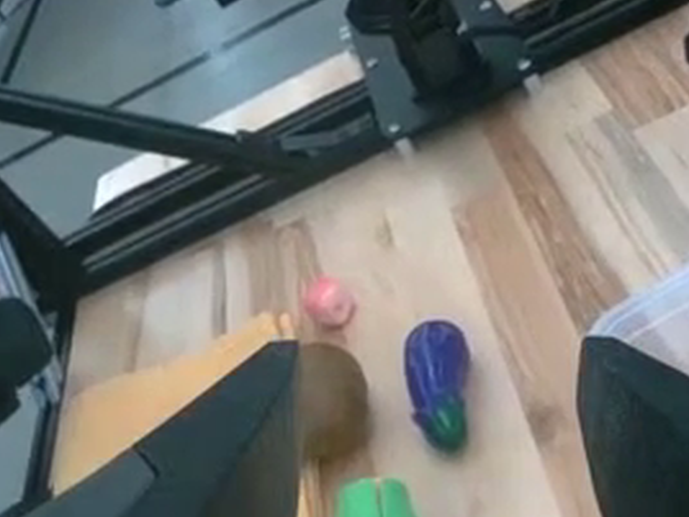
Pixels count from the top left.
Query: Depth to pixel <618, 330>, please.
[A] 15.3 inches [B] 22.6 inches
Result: A
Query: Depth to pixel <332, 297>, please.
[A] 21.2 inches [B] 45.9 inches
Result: A
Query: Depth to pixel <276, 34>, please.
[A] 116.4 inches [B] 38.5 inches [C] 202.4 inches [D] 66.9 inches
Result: A
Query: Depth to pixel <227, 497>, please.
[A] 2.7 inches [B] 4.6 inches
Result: A
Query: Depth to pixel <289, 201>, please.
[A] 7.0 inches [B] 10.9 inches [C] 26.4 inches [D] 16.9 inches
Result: C
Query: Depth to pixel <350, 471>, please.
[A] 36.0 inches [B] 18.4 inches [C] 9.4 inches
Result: B
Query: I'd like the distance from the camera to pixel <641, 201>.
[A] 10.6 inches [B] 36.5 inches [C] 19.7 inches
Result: C
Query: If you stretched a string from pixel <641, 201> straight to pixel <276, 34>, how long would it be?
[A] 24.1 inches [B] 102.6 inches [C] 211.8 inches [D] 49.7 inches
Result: B
